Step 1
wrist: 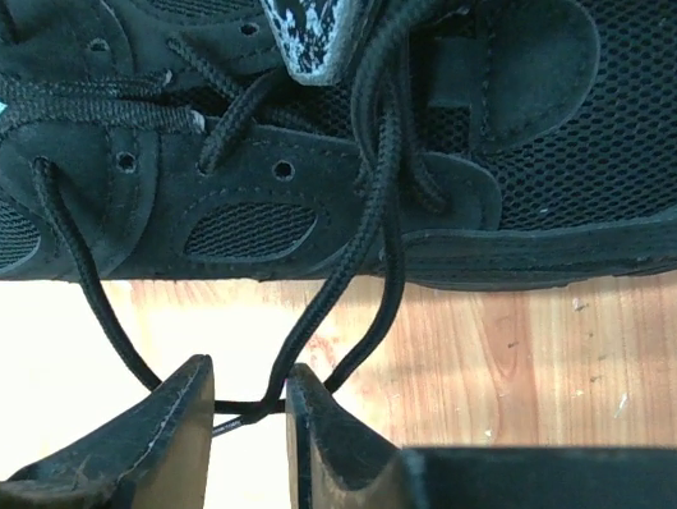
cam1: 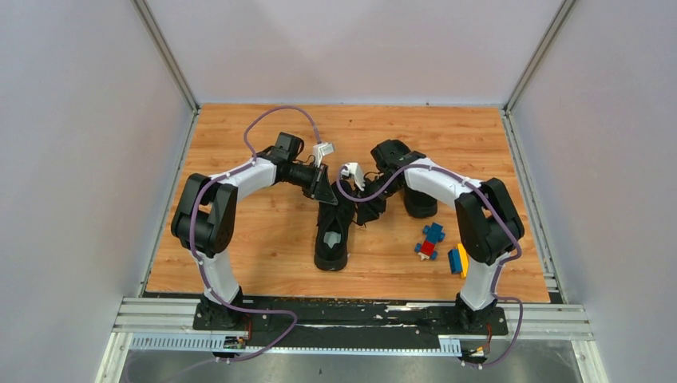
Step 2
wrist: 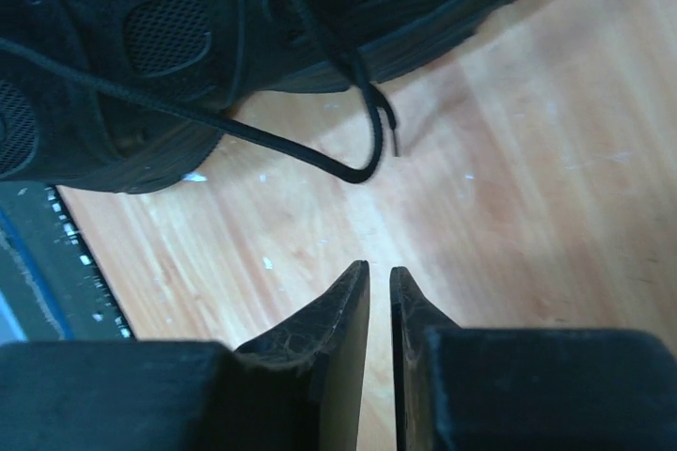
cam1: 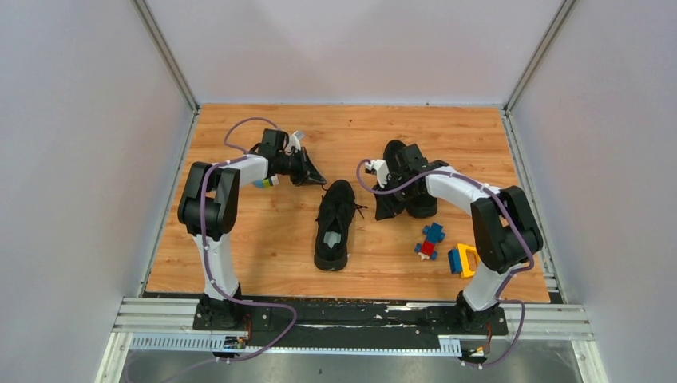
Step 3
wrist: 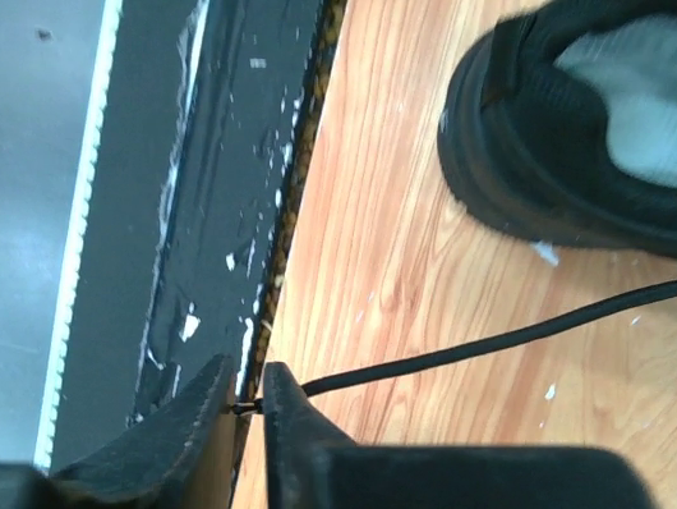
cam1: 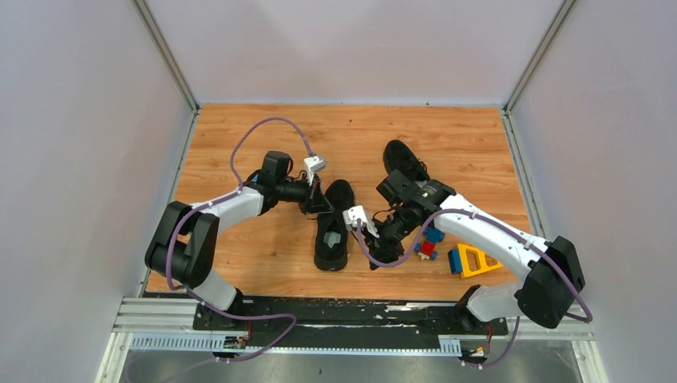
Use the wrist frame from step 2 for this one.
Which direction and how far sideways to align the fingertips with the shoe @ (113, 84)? About 7.7 centimetres to the left, I think.
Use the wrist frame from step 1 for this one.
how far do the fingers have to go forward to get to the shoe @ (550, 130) Around 0.8 centimetres forward.
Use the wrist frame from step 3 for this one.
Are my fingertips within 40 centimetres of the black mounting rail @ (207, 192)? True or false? true
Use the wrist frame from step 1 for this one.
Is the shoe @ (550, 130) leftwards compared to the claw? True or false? false
